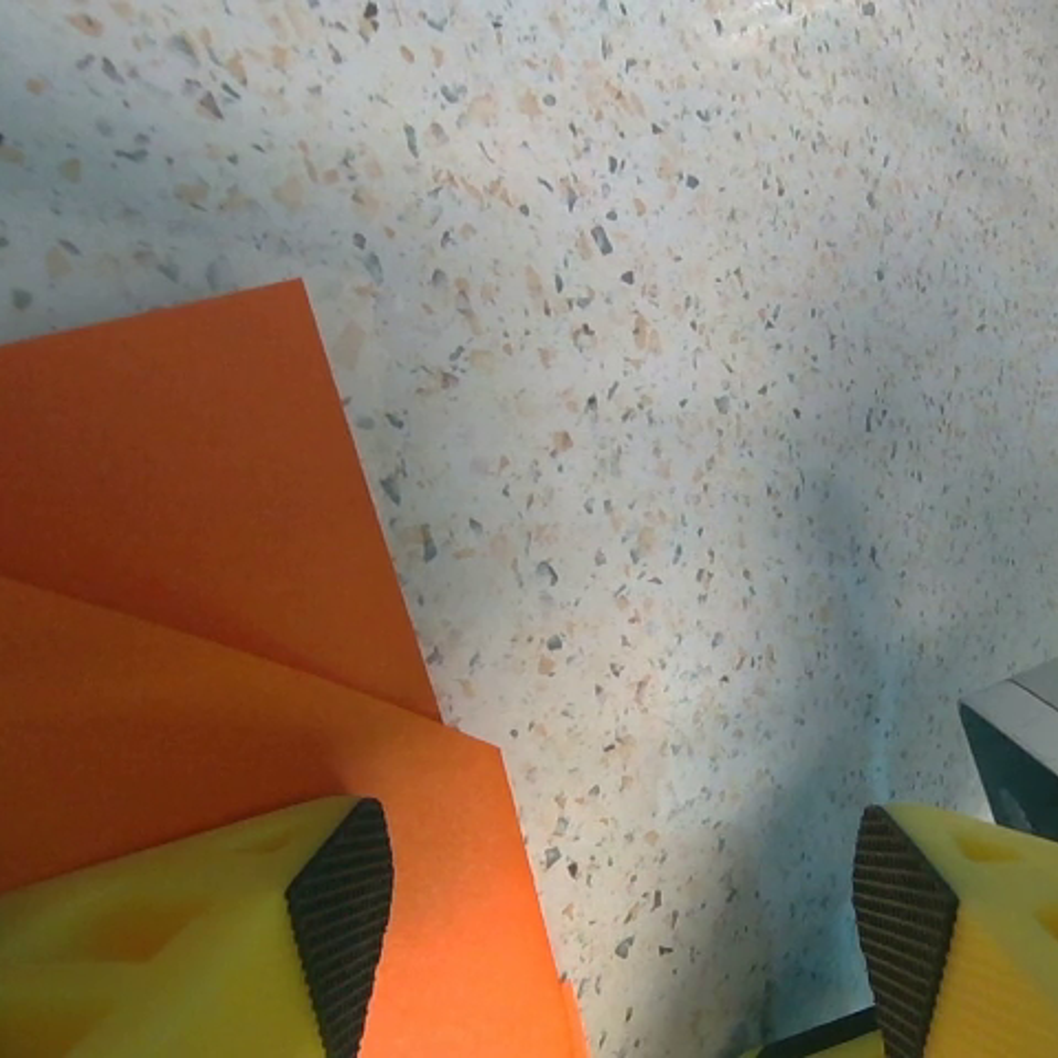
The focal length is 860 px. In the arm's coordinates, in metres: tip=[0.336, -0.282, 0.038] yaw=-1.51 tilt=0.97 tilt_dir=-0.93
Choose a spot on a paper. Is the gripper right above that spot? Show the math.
Paper: at (124, 574)
Going straight down, the gripper lands at: (475, 797)
Offset right in the image ~ -0.042 m
Offset up in the image ~ 0.030 m
Image right, in the arm's axes = (cos(yaw), sin(yaw)) = (cos(-1.51), sin(-1.51)) = (0.061, -0.998)
Image up, in the arm's axes = (-sin(yaw), cos(yaw)) = (0.998, 0.061)
Move = offset right * image right + offset up * image up = -0.042 * (0.061, -0.998) + 0.030 * (0.998, 0.061) = (0.027, 0.044) m
New position = tip + move = (0.336, -0.282) + (0.027, 0.044) = (0.363, -0.238) m
Length of the move = sqrt(0.027**2 + 0.044**2) = 0.052 m
Lined up (within 0.02 m)? 0.052 >= 0.02, so no
